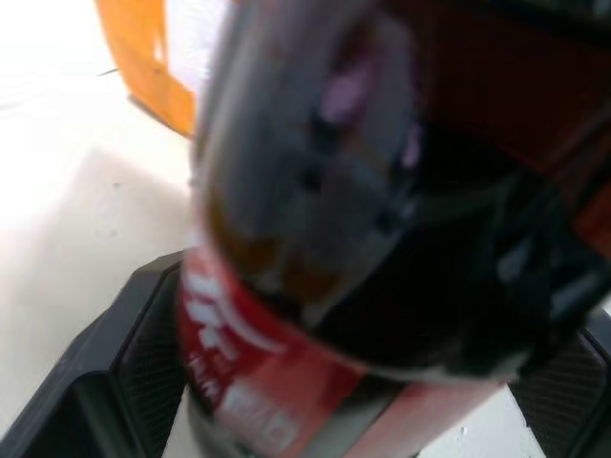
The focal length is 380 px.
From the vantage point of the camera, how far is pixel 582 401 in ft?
0.203

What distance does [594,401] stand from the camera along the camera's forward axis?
0.199 feet

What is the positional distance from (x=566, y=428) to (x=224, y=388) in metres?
0.059

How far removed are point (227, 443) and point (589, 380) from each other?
0.063 meters

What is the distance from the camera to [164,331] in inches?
2.65

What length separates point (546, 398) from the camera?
7.0cm

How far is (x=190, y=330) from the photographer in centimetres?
6.7

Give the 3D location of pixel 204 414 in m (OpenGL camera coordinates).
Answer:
(-0.018, -0.034, -0.069)

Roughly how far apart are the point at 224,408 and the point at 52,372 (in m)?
0.028

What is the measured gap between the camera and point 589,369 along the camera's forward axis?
0.201 feet

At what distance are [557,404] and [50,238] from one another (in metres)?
0.140

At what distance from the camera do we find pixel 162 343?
0.219ft

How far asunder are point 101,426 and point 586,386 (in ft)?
0.258

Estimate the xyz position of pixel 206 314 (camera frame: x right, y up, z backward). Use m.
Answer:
(-0.017, -0.014, -0.063)

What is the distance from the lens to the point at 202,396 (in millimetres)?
68

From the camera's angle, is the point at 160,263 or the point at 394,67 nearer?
the point at 394,67

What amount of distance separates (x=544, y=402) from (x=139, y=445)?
7.3cm

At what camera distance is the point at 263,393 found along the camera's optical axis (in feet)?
0.195

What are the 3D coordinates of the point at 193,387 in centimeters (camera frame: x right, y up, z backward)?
(-2.1, -2.9, -7.0)
